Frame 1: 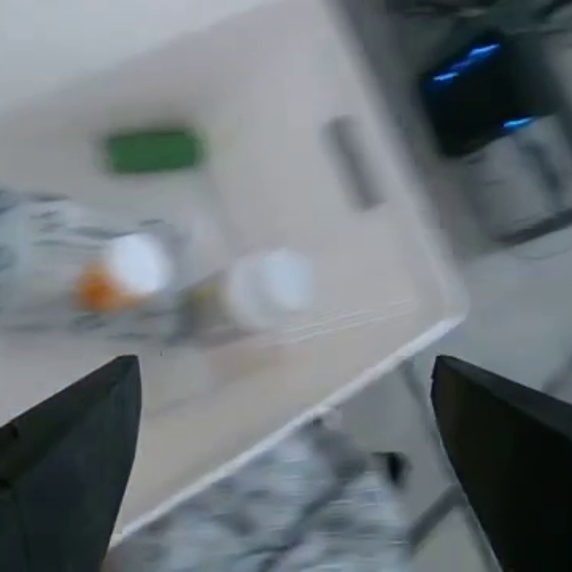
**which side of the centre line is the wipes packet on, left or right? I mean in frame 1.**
Left.

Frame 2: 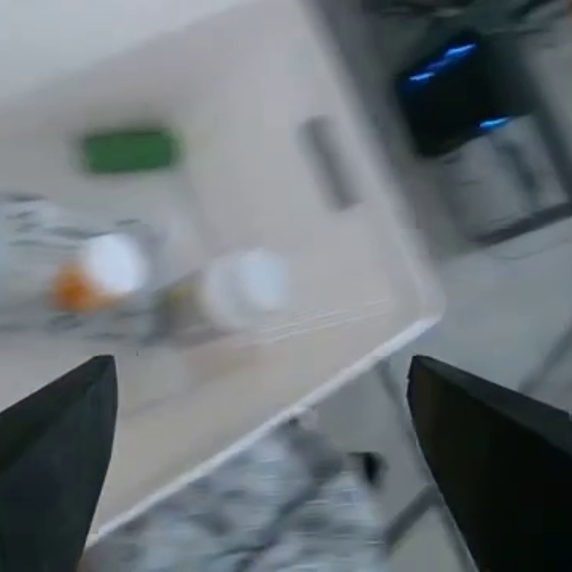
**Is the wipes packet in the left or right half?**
Left.

